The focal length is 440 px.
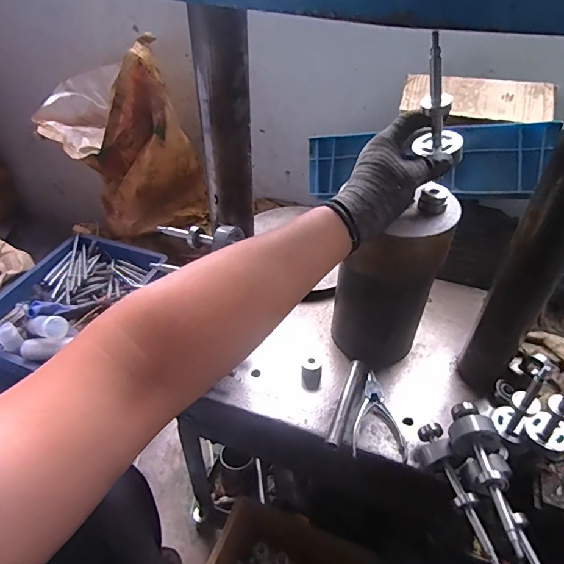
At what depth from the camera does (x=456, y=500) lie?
49.6cm

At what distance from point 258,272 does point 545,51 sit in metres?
0.887

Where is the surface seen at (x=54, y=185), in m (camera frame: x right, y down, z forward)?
(-0.878, -0.372, 1.678)

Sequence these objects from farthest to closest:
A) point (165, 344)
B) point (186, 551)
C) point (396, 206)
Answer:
point (186, 551), point (396, 206), point (165, 344)

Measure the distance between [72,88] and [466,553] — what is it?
51.24 inches

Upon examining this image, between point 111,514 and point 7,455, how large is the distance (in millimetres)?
282

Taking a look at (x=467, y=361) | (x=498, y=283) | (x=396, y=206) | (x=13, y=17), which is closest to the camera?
(x=396, y=206)

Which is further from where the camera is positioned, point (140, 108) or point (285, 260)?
point (140, 108)

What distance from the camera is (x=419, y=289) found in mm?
594

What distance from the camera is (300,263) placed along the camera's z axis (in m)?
0.406

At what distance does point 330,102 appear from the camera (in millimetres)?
1127

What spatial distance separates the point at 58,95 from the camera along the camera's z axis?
1107 mm

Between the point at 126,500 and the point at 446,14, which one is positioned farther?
the point at 126,500

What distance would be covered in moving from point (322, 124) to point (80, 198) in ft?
3.646

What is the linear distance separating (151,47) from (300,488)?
104.6cm

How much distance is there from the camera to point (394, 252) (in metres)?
0.526

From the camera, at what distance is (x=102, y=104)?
119.3 cm

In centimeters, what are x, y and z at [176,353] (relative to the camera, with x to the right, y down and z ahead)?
(-7.4, 5.0, 30.8)

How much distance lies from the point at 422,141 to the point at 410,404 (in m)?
0.359

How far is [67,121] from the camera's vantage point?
1174mm

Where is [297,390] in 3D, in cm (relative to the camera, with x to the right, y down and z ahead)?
(2.2, 16.1, 65.0)

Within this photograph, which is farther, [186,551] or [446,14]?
[186,551]

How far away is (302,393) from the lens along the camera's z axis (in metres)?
0.646
